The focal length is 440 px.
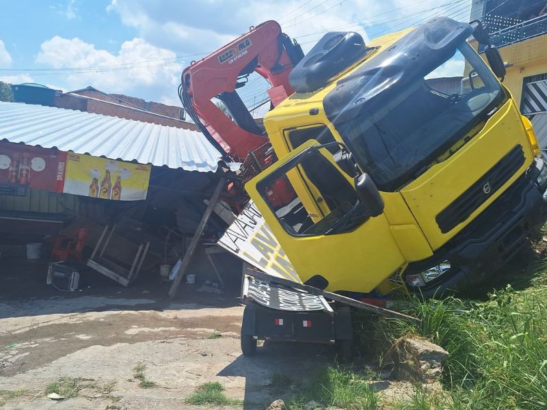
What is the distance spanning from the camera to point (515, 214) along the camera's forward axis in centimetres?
418

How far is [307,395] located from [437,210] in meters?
1.98

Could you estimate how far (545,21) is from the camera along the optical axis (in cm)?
962

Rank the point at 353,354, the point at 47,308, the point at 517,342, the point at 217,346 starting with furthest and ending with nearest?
the point at 47,308 → the point at 217,346 → the point at 353,354 → the point at 517,342

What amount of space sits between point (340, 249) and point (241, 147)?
4.16 metres

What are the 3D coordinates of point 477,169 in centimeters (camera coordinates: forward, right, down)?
(409, 189, -33)

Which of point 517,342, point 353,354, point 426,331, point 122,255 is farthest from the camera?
point 122,255

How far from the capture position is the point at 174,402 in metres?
3.83

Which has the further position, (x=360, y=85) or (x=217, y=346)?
(x=217, y=346)

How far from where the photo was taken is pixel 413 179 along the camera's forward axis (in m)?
4.05

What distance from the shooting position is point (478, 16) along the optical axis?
12.7m

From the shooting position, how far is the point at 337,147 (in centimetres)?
408

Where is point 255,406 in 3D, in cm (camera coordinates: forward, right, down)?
(369, -15, 169)

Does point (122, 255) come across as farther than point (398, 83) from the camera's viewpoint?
Yes

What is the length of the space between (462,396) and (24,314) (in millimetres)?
6518

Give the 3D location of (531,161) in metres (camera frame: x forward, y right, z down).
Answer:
(4.49, 2.62, -0.44)

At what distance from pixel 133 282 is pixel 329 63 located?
6.33 m

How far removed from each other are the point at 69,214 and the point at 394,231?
879 centimetres

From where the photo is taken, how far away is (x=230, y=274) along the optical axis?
9383 millimetres

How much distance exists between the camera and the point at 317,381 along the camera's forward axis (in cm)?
395

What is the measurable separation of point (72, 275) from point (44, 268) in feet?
5.33

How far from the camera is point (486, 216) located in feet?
14.0

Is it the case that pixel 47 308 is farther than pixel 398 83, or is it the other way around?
pixel 47 308
